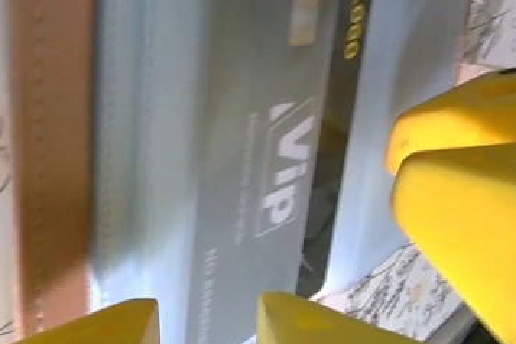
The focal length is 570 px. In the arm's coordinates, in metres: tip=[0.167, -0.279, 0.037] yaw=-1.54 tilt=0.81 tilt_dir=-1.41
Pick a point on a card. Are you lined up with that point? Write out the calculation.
Card: at (288, 144)
Spot straight below the gripper: (137, 276)
Offset right in the picture ≈ 0.041 m
Offset up in the picture ≈ 0.015 m
Picture right, in the arm's axes = (cos(yaw), sin(yaw)) = (cos(-1.54), sin(-1.54)) = (0.031, -1.000)
Picture up, in the arm's axes = (-sin(yaw), cos(yaw)) = (1.000, 0.031)
Move = offset right × picture right + offset up × picture up = 0.041 × (0.031, -1.000) + 0.015 × (1.000, 0.031) = (0.016, -0.041) m
Target = tip + move = (0.167, -0.279) + (0.016, -0.041) = (0.183, -0.320) m
Distance to move = √(0.016² + (-0.041)²) = 0.044 m
Lined up (within 0.02 m)? 0.044 ≥ 0.02, so no
